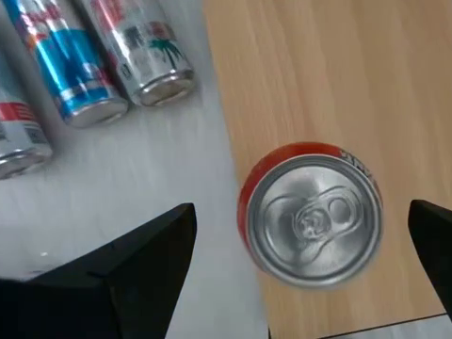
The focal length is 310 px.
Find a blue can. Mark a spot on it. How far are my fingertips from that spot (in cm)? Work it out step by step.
Where the fingertips would meet: pixel (300, 219), depth: about 10.9 cm
Blue can: pixel (90, 103), depth: about 24.3 cm
Forward = object depth - fingertip depth = 24.3 - 10.9 = 13.4 cm
Right of the fingertips: about -15.5 cm
Down from the fingertips: about -7.0 cm
Total distance = sqrt(forward^2 + right^2 + down^2) = sqrt(13.4^2 + (-15.5)^2 + (-7.0)^2) = 21.7 cm
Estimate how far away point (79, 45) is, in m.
0.244
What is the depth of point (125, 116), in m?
0.292
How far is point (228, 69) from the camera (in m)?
0.208
